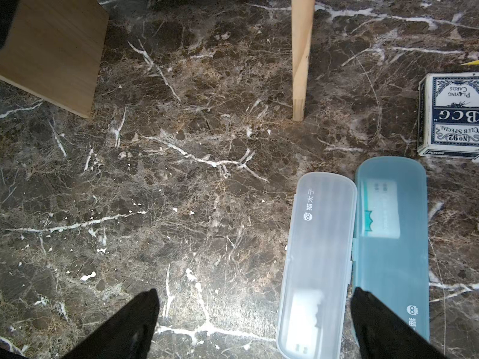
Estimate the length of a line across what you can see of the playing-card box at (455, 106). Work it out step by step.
True size ≈ 9.5 cm
Edges: (455, 73), (455, 157)
Size in the image = 157 - 73 = 84 px
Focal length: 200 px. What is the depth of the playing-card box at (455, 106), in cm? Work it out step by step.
Distance = focal length · true size / size in the image = 200 · 9.5 / 84 = 22.6 cm
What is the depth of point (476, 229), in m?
0.235
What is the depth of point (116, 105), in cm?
36.7
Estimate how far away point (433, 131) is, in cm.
23.9
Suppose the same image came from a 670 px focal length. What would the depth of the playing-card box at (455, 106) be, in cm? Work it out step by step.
Distance = focal length · true size / size in the image = 670 · 9.5 / 84 = 75.8 cm
